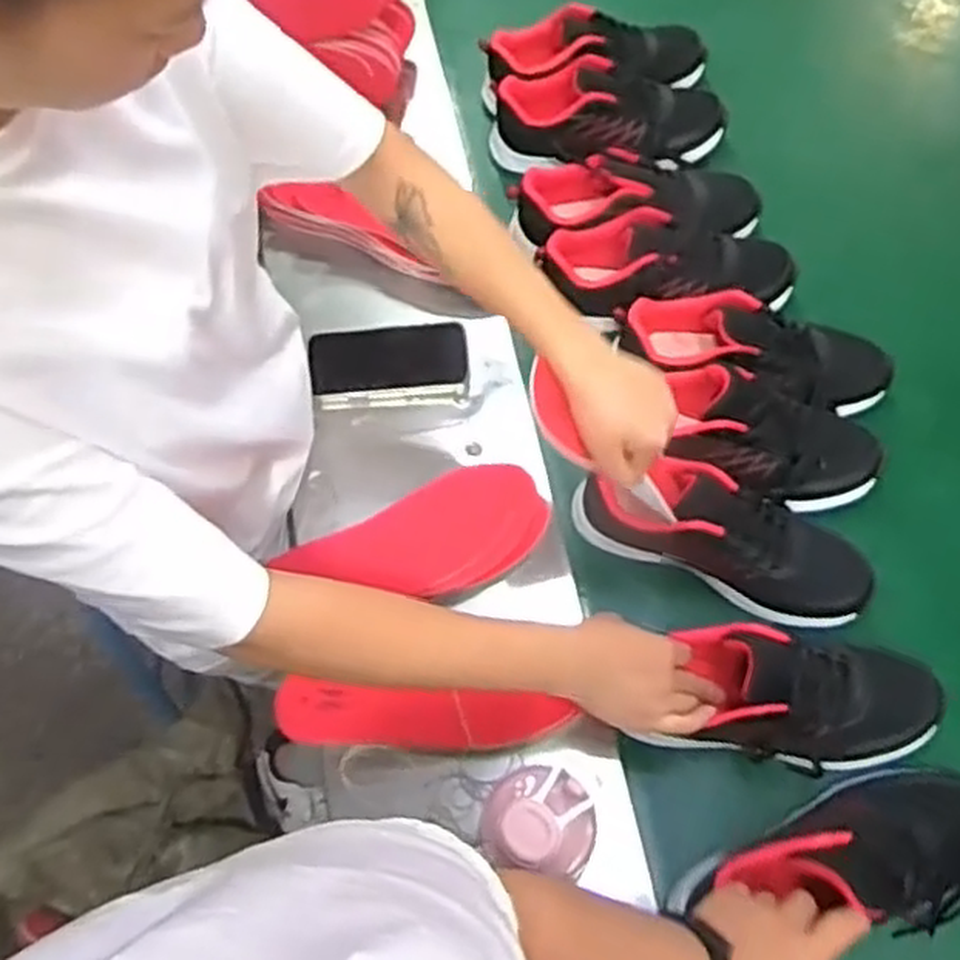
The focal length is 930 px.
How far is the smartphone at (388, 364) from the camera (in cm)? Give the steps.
Edge pixels: (308, 366), (467, 352)
Real size across the view: about 16.3 cm
Size in pixels = sqrt((467 - 308)^2 + (366 - 352)^2) = 160 px
Distance = focal length * real size / size in pixels = 930 * 16.3 / 160 = 94.7 cm
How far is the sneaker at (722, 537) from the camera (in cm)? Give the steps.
Edge pixels: (582, 482), (867, 605)
Real size across the view: about 26.8 cm
Size in pixels = sqrt((867 - 582)^2 + (605 - 482)^2) = 310 px
Distance = focal length * real size / size in pixels = 930 * 26.8 / 310 = 80.4 cm
